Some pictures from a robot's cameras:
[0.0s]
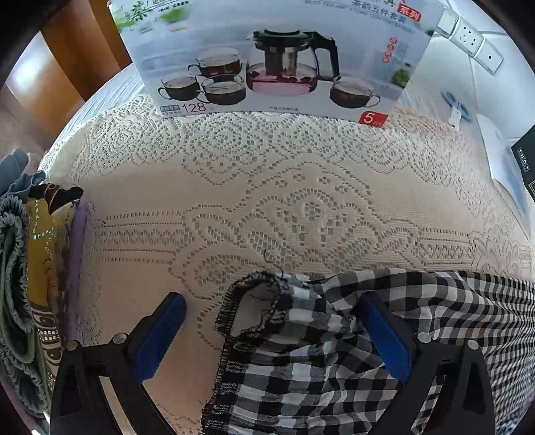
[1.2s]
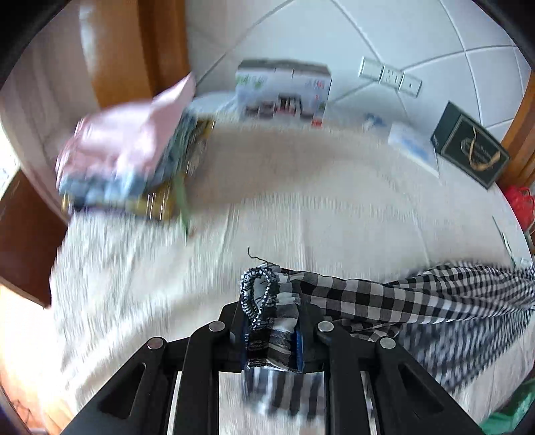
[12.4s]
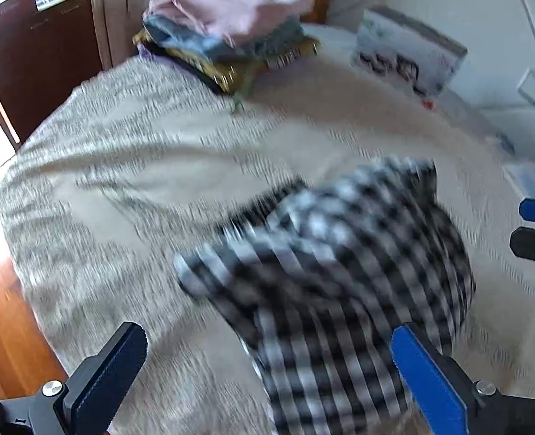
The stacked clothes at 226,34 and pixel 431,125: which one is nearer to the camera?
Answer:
The stacked clothes at 226,34.
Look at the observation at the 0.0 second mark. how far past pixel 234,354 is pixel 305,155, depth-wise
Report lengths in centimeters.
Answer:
3.5 cm.
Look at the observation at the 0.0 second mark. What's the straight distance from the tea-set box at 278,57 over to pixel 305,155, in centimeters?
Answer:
6.8 cm.
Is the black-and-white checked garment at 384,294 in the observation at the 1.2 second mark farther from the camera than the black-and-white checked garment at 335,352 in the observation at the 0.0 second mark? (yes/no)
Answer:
Yes.
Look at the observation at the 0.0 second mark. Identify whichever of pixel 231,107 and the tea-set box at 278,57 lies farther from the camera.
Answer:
Pixel 231,107.
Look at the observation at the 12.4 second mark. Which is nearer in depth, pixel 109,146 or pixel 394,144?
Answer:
Pixel 109,146.
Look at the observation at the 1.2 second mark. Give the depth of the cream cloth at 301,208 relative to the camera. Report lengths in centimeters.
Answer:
29.1 cm.
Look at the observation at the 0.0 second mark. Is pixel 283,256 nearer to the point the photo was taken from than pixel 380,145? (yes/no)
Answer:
Yes.
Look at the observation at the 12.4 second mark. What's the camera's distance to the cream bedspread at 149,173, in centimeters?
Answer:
31.2 cm.
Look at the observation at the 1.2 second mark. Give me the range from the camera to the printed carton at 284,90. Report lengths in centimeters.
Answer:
34.2 cm.
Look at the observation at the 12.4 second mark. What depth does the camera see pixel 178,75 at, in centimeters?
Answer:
44.0 cm.
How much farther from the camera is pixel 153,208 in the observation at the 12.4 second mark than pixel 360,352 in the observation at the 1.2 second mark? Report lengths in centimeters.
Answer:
22.0 cm.
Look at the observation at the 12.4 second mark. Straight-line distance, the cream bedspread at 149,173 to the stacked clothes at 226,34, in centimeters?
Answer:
24.0 cm.
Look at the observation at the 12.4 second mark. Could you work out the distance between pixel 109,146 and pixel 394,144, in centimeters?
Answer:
39.3 cm.
